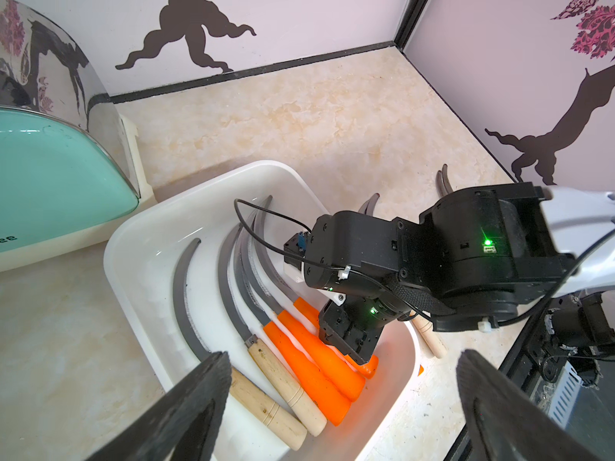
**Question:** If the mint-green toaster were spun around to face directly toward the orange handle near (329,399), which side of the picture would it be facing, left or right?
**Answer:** right

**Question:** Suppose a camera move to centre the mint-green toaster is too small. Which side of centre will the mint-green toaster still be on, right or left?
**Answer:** left

